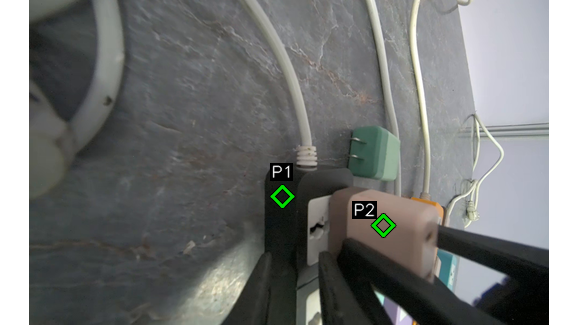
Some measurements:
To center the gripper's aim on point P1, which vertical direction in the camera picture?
The gripper should go up.
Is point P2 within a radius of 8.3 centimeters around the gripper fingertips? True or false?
true
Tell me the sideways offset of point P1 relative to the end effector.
Around 0.4 centimeters left.
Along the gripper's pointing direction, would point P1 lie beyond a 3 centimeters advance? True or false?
false
